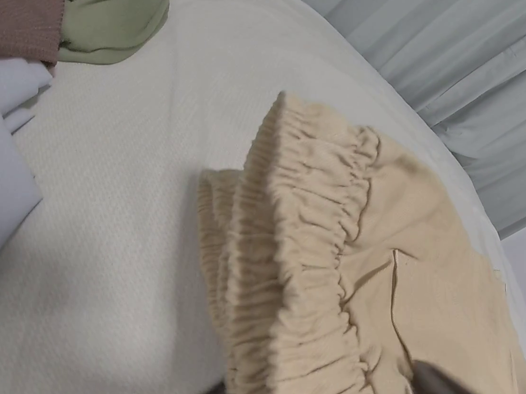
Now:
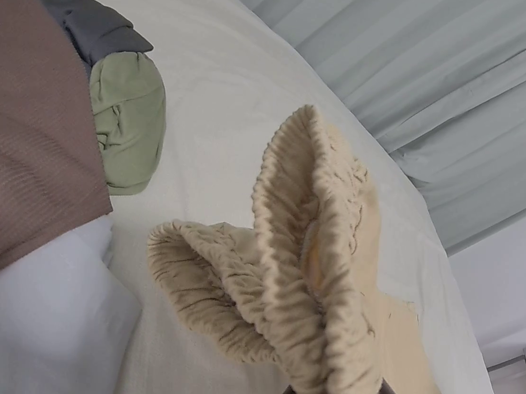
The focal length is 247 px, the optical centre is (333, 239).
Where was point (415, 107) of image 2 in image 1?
[456, 74]
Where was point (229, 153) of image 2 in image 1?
[250, 57]
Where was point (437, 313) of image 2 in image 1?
[506, 294]
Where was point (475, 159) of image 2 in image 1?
[523, 132]
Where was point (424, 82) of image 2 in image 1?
[464, 47]
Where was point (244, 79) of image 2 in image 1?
[269, 14]
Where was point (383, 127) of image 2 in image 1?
[424, 98]
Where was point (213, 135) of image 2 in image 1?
[229, 38]
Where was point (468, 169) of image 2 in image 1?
[516, 144]
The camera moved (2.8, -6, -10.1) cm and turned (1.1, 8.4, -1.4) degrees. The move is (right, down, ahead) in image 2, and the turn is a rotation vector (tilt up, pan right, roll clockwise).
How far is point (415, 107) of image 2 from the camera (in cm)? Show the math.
Same point in image 1: (456, 74)
Lens distortion: too large to triangulate
Depth by eye ≈ 115.6 cm
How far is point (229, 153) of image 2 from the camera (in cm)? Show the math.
Same point in image 1: (250, 57)
Lens distortion: too large to triangulate
Depth by eye ≈ 27.9 cm
